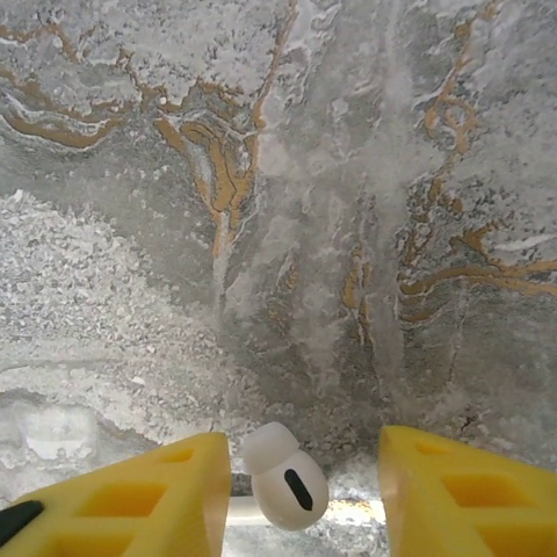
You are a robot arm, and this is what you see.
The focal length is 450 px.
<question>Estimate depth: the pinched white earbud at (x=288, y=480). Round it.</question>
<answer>around 4 inches</answer>
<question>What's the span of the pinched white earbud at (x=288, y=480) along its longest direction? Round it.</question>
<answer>around 1 inch</answer>
